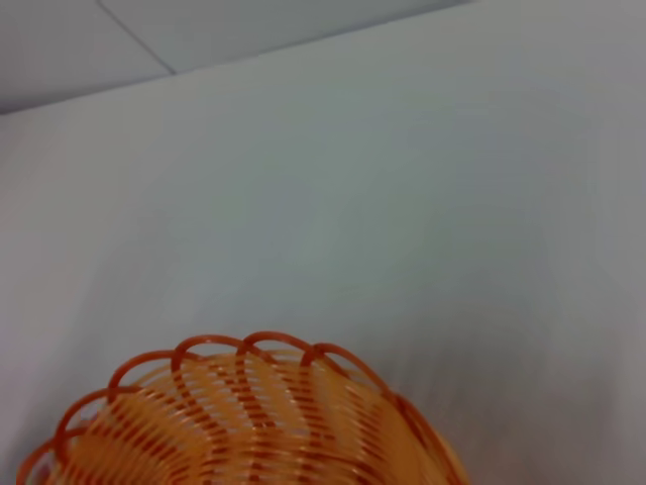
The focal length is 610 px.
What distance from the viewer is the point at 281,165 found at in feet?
1.361

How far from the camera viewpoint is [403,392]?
0.933 feet

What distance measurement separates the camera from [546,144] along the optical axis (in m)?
0.305

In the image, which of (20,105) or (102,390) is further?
(20,105)

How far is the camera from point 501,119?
0.328m

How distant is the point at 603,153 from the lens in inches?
11.25

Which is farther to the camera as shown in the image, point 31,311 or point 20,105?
point 20,105

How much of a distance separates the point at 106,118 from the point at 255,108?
211mm

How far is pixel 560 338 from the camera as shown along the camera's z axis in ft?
0.841

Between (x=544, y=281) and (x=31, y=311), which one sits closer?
(x=544, y=281)

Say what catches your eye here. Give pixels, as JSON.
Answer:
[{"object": "basket", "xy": [247, 418]}]

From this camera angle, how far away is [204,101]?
512mm

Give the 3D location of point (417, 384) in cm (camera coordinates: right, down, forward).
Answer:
(4.0, 6.5, 28.2)

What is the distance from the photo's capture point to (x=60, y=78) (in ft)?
2.094

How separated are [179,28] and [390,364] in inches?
13.42

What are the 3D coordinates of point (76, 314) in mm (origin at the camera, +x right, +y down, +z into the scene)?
(-192, 54, 468)

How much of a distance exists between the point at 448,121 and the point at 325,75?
0.401 feet

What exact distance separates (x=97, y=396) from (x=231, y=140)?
0.665ft
